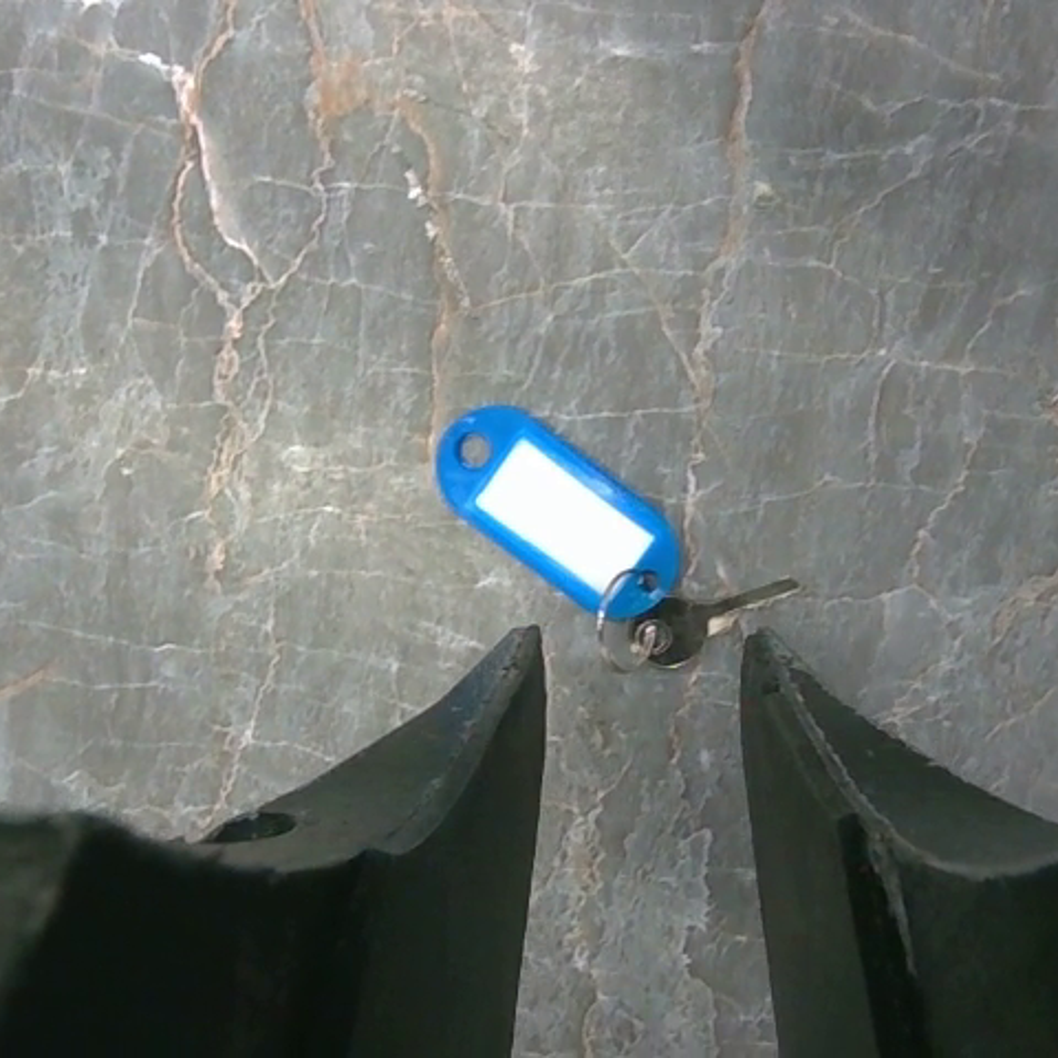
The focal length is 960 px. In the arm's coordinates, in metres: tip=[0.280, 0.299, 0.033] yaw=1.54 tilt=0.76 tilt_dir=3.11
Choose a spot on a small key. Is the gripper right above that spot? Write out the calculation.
Small key: at (682, 622)
Going straight down, the gripper lands at: (638, 611)
Gap right in the image: about 0.007 m
Gap up in the image: about -0.003 m
Image right, in the arm's axes = (cos(yaw), sin(yaw)) = (cos(1.54), sin(1.54)) = (0.031, 1.000)
Image up, in the arm's axes = (-sin(yaw), cos(yaw)) = (-1.000, 0.031)
Move = gap right * image right + gap up * image up = 0.007 * (0.031, 1.000) + (-0.003) * (-1.000, 0.031) = (0.003, 0.007) m
Goal = tip + move = (0.280, 0.299) + (0.003, 0.007) = (0.283, 0.306) m
Length of the move = sqrt(0.003^2 + 0.007^2) = 0.008 m
Lined up (within 0.02 m)? 0.008 < 0.02, so yes
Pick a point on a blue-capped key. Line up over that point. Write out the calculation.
Blue-capped key: at (519, 483)
Going straight down, the gripper lands at: (638, 611)
Gap right in the image: about -0.022 m
Gap up in the image: about 0.022 m
Image right, in the arm's axes = (cos(yaw), sin(yaw)) = (cos(1.54), sin(1.54)) = (0.031, 1.000)
Image up, in the arm's axes = (-sin(yaw), cos(yaw)) = (-1.000, 0.031)
Move = gap right * image right + gap up * image up = -0.022 * (0.031, 1.000) + 0.022 * (-1.000, 0.031) = (-0.023, -0.021) m
Goal = tip + move = (0.280, 0.299) + (-0.023, -0.021) = (0.257, 0.278) m
Length of the move = sqrt((-0.023)^2 + (-0.021)^2) = 0.031 m
Already lined up (within 0.02 m)? 0.031 >= 0.02, so no
